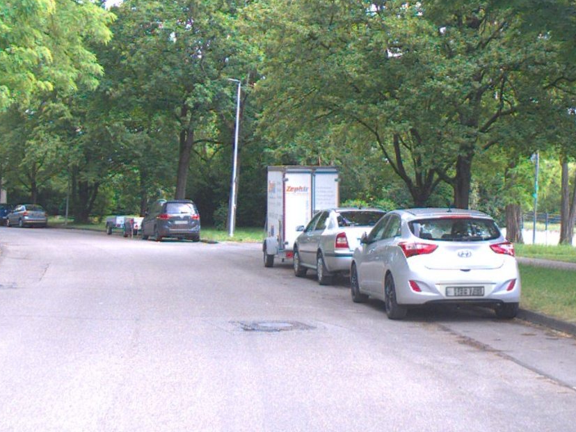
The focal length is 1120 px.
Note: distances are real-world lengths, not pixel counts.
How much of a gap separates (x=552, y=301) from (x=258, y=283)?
7.34m

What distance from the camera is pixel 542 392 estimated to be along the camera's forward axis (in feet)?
31.2

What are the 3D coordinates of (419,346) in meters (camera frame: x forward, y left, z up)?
(12.55, -1.47, -1.39)

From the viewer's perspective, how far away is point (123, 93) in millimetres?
49054

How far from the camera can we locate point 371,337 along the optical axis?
13358 millimetres

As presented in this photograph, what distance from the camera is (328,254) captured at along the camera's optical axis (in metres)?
21.5

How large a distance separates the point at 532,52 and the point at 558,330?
1144 cm

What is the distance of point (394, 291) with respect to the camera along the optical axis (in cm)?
1542

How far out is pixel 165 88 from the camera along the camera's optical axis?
159 ft

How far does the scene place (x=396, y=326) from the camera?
14378mm

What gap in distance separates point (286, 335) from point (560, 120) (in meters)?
18.1

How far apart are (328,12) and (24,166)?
183 ft

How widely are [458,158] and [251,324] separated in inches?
600

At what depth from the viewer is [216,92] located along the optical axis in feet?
150

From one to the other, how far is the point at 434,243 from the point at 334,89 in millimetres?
14264

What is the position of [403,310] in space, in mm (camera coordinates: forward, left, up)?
(15211, -1578, -1224)

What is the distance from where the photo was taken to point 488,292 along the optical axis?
48.4 feet

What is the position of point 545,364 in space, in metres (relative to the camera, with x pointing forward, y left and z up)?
(11.05, -2.55, -1.39)
